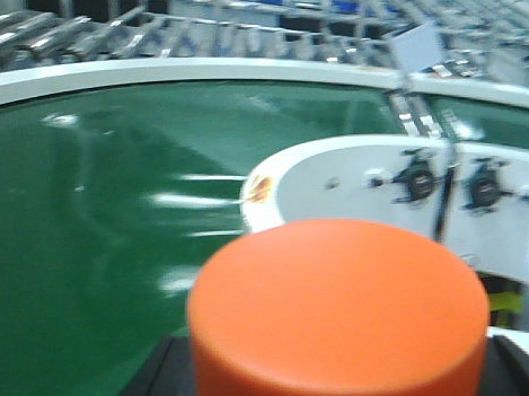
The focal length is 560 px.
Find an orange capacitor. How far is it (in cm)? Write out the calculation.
Pixel: (338, 330)
Edge pixels: (195, 367), (479, 367)
Apparent span = 479 - 195 = 284 px
Physical span ≈ 4.4 cm
Distance = focal length × physical span / apparent span = 560 × 4.4 / 284 = 8.7 cm
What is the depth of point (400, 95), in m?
1.338
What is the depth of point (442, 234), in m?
0.987
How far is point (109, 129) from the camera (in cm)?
89.4
